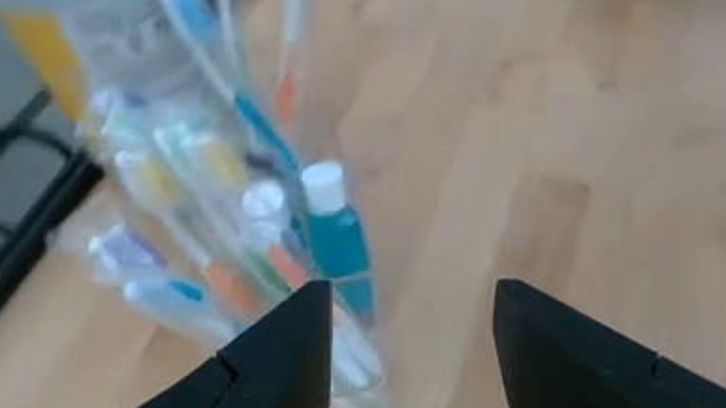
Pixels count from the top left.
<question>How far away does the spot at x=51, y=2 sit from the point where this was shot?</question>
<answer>28.0 cm</answer>
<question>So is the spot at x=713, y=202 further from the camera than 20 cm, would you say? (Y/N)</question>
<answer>Y</answer>
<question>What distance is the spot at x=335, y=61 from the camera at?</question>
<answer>51.1 cm</answer>
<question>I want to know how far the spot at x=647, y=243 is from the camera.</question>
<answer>38.4 cm</answer>
